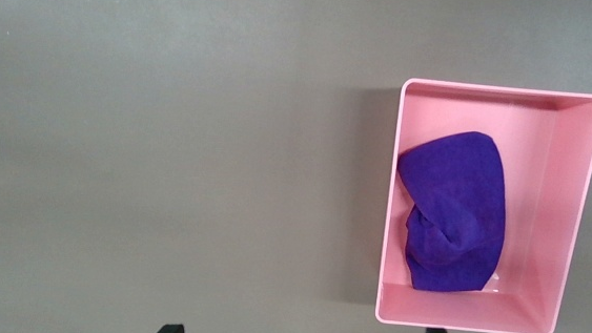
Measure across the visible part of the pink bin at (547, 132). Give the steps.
Real size: about 24.9 cm
Opposite edges: (389, 197), (579, 218)
Size in pixels = sqrt((579 - 389)^2 + (218 - 197)^2) = 191 px
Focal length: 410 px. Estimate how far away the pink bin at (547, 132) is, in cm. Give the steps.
Depth = focal length * real size / size in pixels = 410 * 24.9 / 191 = 53.5 cm
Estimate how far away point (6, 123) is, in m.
0.613
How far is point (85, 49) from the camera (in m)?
0.580
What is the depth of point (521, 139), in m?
0.580
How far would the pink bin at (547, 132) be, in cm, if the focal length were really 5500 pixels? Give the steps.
Depth = focal length * real size / size in pixels = 5500 * 24.9 / 191 = 717.0 cm
